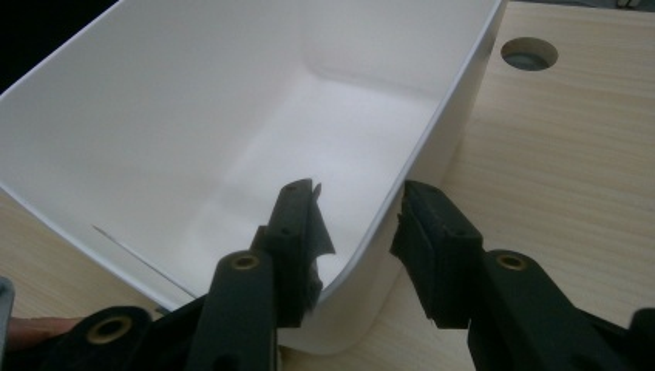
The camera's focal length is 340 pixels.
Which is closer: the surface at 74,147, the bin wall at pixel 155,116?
surface at 74,147
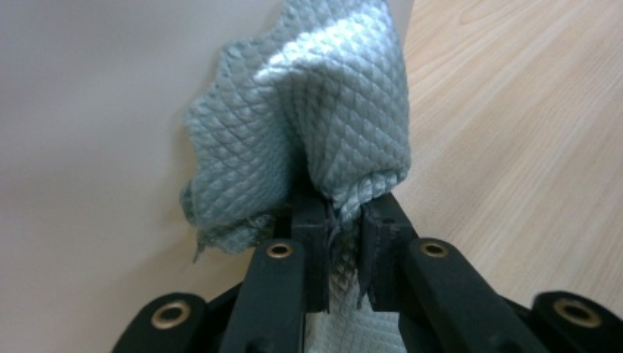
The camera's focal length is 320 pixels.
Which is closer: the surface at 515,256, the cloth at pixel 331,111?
cloth at pixel 331,111
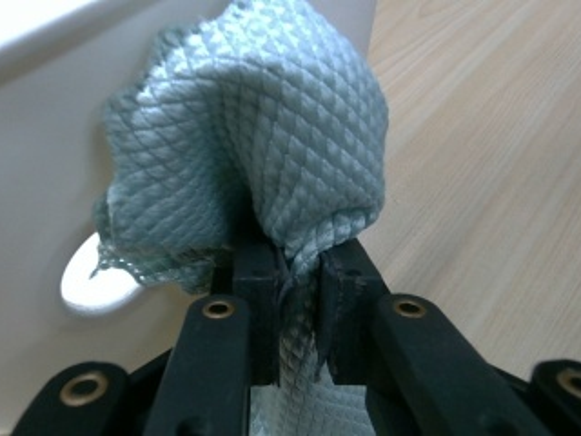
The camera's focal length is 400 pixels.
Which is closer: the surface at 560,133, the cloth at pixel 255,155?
cloth at pixel 255,155
